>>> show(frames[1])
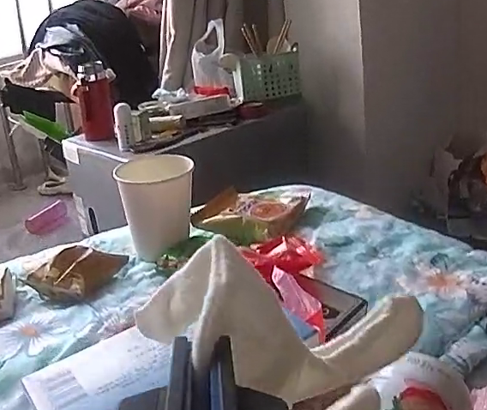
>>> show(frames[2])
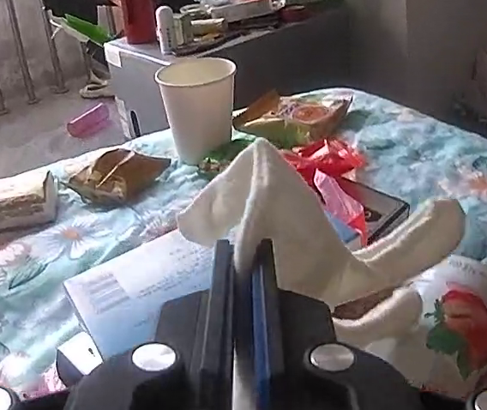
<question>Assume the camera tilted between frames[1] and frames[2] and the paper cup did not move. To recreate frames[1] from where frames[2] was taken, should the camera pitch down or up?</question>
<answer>Up.</answer>
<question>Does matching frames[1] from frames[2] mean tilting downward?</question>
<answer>No.</answer>
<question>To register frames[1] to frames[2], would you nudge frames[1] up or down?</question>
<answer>Up.</answer>
